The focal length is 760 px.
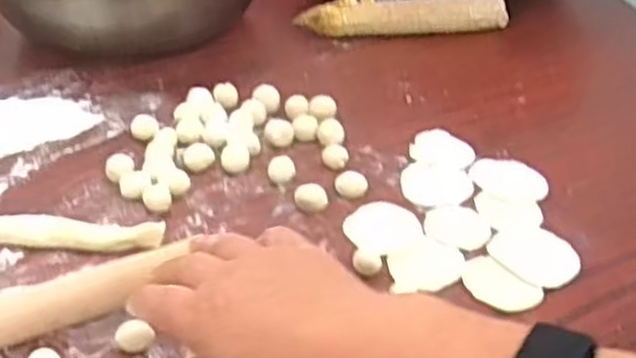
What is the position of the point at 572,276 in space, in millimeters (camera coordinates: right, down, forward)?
(166, 63, 490)

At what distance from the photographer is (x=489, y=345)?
0.273m

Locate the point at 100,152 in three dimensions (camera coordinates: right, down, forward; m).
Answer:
(-0.177, -0.022, 0.615)

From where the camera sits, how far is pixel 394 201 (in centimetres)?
55.5

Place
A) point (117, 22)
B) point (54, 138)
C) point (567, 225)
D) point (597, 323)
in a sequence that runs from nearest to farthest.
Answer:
point (597, 323), point (567, 225), point (54, 138), point (117, 22)

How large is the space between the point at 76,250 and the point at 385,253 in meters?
0.205

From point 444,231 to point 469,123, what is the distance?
0.517 ft

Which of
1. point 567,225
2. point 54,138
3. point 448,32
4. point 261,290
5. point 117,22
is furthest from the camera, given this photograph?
point 448,32

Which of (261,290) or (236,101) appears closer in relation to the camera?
(261,290)

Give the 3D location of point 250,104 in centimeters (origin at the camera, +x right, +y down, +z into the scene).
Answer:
(-5.8, -6.4, 65.1)

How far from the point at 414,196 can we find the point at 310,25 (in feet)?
0.955

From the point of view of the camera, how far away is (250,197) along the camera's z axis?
1.845ft

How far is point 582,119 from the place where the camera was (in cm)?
66.6

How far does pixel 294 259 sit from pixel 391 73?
1.385 ft

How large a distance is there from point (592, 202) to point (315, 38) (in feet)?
1.142

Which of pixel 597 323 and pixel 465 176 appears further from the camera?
pixel 465 176

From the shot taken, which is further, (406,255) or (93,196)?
(93,196)

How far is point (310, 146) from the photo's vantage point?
0.613 m

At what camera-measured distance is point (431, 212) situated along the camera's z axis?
543 mm

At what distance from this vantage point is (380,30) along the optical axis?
799 mm

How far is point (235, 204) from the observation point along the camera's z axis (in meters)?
0.553

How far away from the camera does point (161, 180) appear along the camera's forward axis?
22.06 inches

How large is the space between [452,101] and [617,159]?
15.3 cm
